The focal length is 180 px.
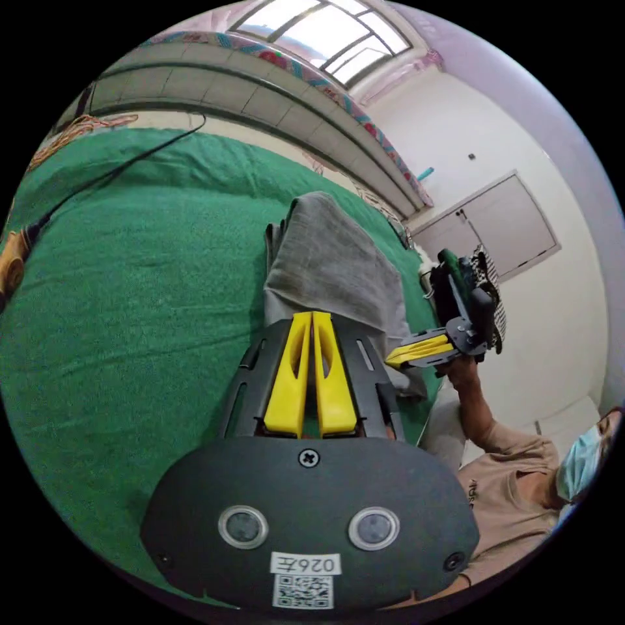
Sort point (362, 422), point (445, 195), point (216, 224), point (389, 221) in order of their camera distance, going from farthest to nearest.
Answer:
point (445, 195), point (389, 221), point (216, 224), point (362, 422)

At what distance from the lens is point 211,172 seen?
200 mm

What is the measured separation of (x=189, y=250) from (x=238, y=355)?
0.115m

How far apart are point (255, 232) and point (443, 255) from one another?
2.483 feet

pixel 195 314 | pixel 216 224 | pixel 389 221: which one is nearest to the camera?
pixel 195 314

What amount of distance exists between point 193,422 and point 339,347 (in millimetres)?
125

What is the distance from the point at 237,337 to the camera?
0.526ft

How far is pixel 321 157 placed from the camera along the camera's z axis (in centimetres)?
92.1

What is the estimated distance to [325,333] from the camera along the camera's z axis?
0.107m

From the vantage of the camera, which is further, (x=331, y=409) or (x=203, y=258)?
(x=203, y=258)

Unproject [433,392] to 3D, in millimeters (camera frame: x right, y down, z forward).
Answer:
(314, 195, 402)

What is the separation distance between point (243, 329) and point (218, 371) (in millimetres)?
45

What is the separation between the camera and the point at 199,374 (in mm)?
127

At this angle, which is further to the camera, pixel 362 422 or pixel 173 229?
pixel 173 229

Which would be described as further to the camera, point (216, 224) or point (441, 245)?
point (441, 245)

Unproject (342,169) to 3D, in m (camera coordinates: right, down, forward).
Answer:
(0.205, -1.064, 1.063)

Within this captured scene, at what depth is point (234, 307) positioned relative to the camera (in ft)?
0.546

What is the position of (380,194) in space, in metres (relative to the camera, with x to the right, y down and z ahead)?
(0.626, -1.153, 1.431)

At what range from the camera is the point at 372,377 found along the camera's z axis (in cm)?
7.9

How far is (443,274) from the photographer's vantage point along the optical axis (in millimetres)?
636

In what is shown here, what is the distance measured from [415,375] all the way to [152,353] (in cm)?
39.2

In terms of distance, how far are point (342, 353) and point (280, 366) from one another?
3.2 centimetres

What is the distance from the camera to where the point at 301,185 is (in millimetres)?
331
